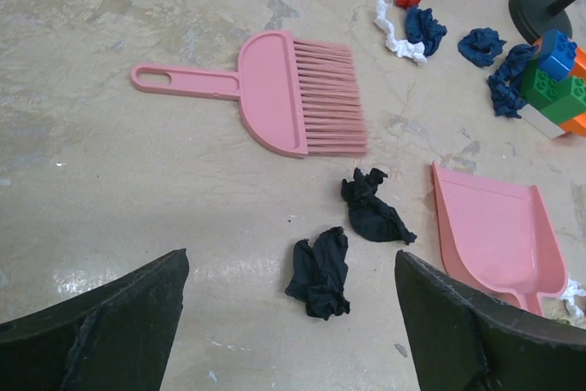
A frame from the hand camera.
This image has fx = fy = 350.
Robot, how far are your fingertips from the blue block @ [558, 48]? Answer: ~433 mm
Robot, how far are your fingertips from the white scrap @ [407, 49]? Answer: ~311 mm
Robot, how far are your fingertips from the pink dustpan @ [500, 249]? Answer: ~288 mm
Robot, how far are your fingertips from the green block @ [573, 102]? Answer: ~407 mm
